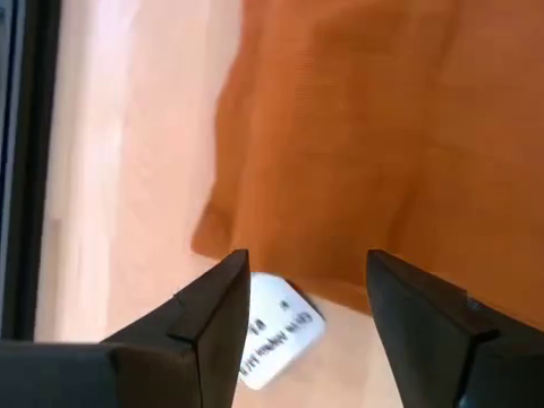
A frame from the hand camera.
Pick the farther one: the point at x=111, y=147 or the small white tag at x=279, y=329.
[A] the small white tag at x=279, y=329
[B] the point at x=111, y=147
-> B
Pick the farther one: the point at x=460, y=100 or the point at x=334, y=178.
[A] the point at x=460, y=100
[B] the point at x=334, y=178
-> B
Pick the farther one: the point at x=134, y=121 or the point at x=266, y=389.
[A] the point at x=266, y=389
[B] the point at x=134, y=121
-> B
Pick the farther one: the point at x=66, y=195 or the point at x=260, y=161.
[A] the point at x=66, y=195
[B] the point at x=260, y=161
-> A
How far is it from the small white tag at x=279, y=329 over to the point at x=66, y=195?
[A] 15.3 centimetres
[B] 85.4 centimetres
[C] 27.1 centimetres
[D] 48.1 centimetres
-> A
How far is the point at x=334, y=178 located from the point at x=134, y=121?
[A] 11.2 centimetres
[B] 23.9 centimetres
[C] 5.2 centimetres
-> A
